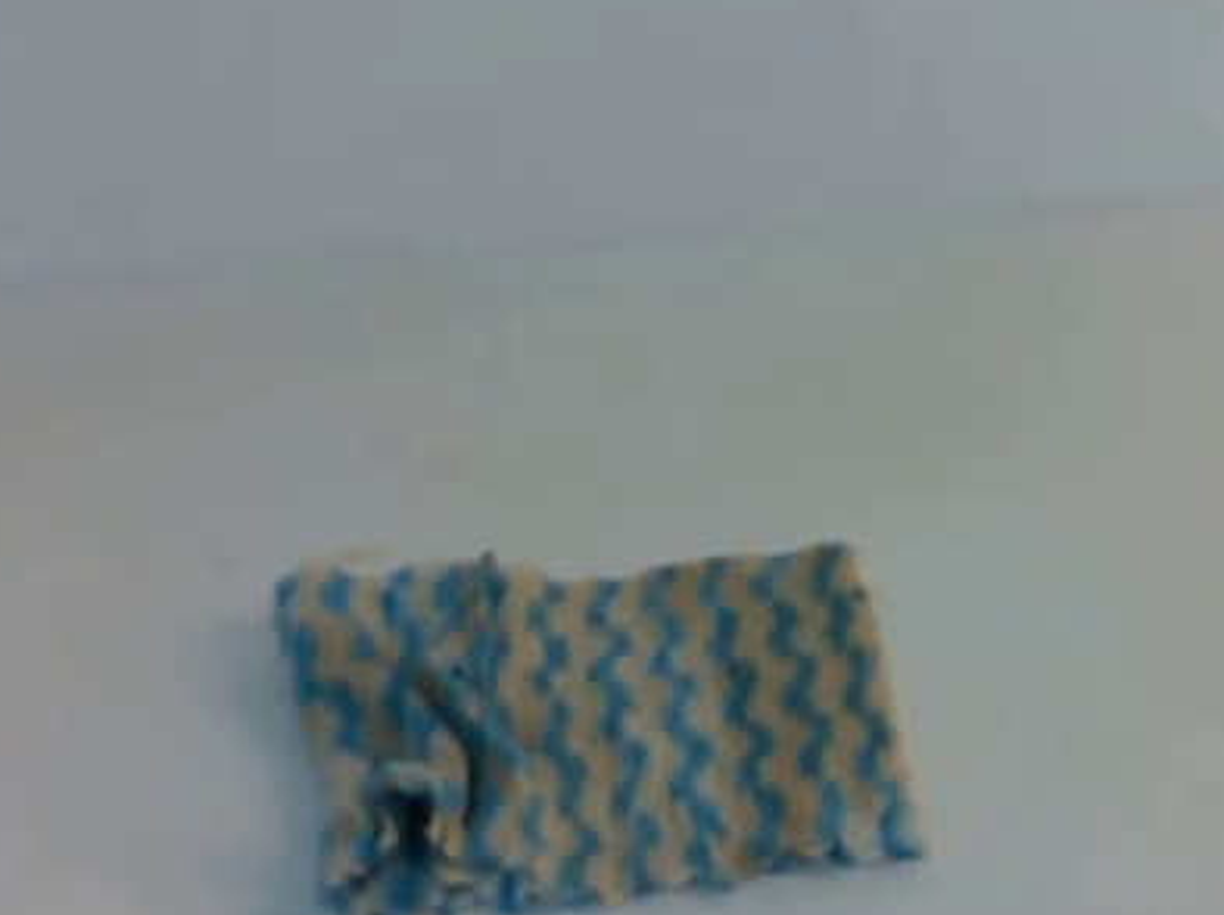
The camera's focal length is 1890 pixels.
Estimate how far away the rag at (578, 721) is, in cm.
40.0
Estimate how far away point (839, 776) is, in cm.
39.0
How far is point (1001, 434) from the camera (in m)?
0.490
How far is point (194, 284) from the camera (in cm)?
57.5
